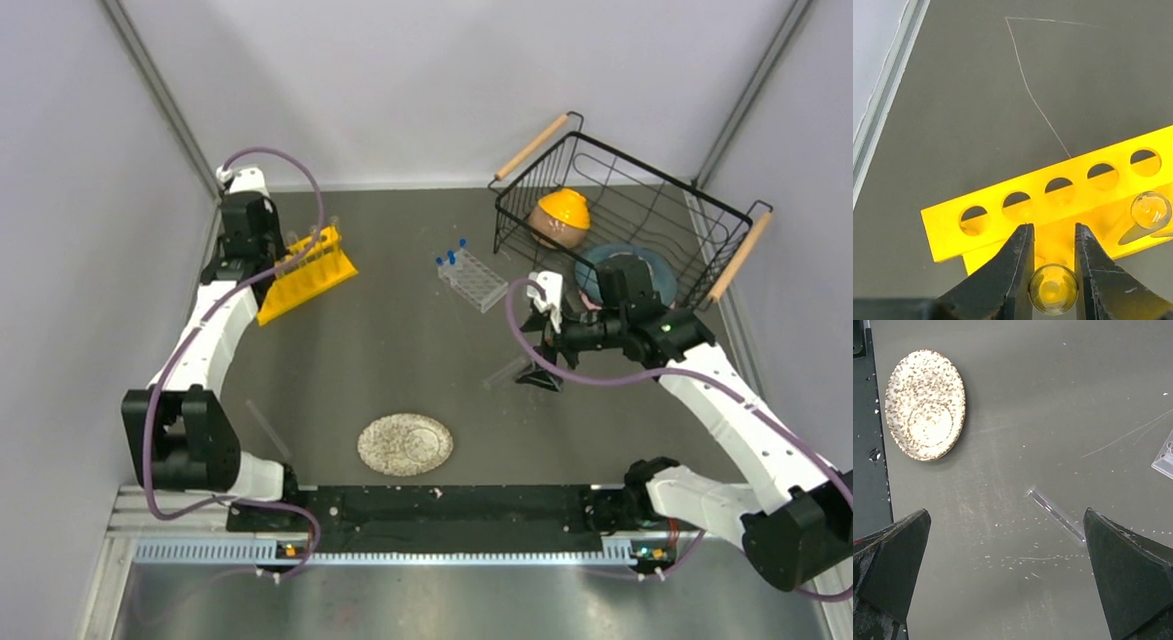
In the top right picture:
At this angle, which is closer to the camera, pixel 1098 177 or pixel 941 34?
pixel 1098 177

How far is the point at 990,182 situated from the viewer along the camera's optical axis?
0.37m

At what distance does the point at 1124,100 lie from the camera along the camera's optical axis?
14.57 inches

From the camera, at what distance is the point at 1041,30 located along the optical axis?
0.41 metres

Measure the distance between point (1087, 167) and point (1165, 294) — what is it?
0.15 m

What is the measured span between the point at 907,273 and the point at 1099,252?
0.953 feet

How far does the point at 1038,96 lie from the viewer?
38.6 cm

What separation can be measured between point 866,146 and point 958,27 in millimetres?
161

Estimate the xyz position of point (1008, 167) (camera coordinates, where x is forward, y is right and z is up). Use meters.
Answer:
(0.371, -0.004, -0.007)

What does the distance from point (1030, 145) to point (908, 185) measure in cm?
12.6

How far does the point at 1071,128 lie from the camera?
0.37 m

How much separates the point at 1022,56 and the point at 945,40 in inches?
3.40

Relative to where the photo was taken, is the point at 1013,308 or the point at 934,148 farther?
the point at 934,148

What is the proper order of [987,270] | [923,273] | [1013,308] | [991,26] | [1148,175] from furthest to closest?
[991,26]
[923,273]
[1148,175]
[987,270]
[1013,308]

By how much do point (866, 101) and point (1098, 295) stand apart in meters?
0.42

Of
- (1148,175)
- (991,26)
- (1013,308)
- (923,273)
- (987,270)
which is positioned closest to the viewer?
(1013,308)

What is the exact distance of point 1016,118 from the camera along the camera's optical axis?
0.38 meters

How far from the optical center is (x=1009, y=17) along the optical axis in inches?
16.45

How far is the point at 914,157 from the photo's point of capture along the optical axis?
15.37 inches

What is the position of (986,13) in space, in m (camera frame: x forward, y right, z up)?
(0.424, -0.028, 0.157)

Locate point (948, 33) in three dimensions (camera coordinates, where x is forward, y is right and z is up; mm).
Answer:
(424, -67, 134)

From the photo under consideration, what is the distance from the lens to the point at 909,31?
44.9cm

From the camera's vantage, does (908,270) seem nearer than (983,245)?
No
